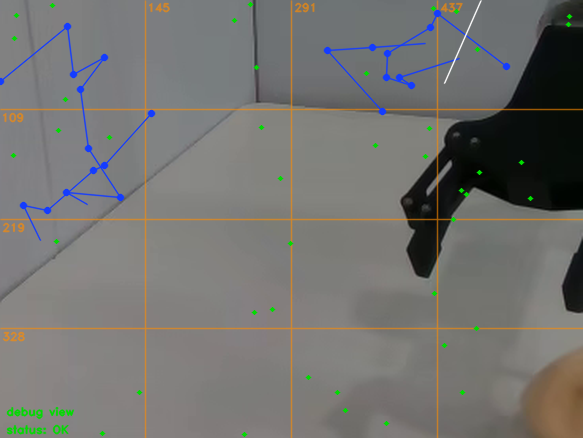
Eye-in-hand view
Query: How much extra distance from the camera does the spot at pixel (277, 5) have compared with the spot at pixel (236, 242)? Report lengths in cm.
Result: 25.9 cm
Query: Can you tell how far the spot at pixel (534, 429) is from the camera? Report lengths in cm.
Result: 49.9 cm
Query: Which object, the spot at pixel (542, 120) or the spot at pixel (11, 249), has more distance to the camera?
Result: the spot at pixel (11, 249)
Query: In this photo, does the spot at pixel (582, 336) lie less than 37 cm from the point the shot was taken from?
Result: nope
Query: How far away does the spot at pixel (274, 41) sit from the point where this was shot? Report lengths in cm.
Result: 99.8 cm
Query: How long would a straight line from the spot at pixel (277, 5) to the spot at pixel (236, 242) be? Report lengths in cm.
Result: 35.1 cm
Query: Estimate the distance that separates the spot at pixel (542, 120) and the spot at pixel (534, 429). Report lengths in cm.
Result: 16.0 cm
